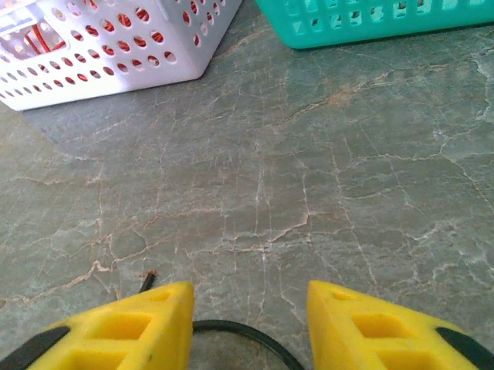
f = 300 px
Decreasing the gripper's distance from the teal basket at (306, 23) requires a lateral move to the right.
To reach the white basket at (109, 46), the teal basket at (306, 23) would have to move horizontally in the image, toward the left.
